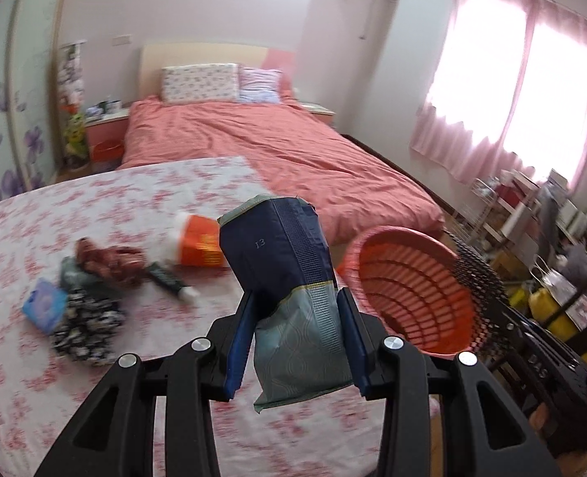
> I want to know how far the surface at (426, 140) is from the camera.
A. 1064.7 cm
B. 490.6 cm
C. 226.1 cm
C
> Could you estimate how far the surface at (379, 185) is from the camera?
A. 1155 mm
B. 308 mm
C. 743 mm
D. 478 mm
A
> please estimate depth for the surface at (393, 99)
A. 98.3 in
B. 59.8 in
A
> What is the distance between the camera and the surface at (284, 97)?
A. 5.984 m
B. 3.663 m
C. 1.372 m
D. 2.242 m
D
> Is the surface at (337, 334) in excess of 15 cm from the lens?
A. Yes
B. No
B
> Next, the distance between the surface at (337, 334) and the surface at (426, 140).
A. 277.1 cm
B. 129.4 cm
A
